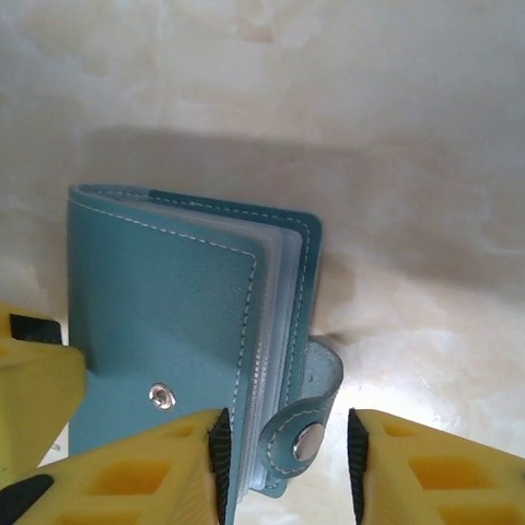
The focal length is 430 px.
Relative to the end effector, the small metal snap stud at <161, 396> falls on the left.
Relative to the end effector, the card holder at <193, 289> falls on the left.
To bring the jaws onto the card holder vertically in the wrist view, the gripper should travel 2 cm up.
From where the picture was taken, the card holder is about 11 cm away.
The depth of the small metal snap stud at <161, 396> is 12 cm.
